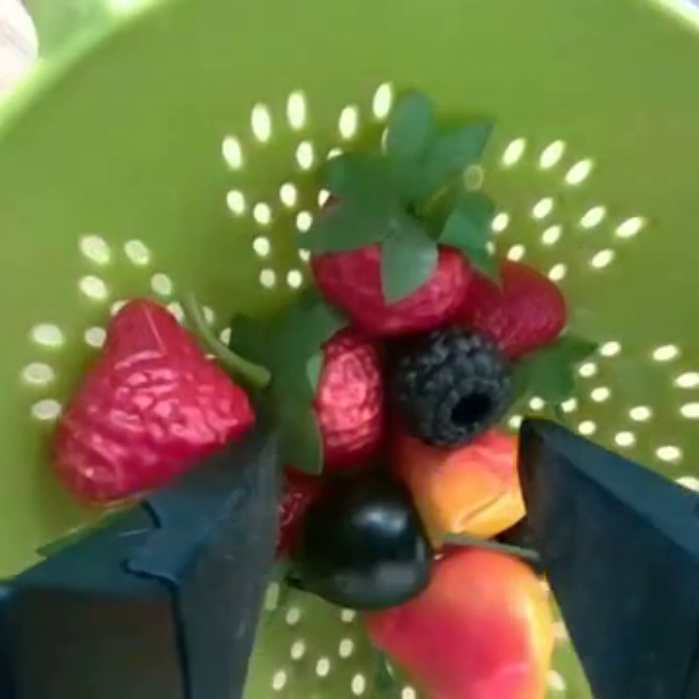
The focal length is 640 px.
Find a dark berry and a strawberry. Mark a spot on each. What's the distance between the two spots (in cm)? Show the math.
Dark berry: pixel (449, 377), depth ≈ 11.2 cm
Strawberry: pixel (160, 408), depth ≈ 9.7 cm
Offset in the image plane ≈ 4.6 cm
Depth offset = 11.2 - 9.7 = 1.5 cm
Straight-line distance = √(offset in the image plane² + depth offset²) = √(4.6² + 1.5²) = 4.8 cm
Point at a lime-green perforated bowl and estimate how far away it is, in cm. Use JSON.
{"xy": [127, 191], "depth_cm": 9.5}
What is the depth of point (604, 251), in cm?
12.9
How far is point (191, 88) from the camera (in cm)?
8.7
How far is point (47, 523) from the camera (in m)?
0.103
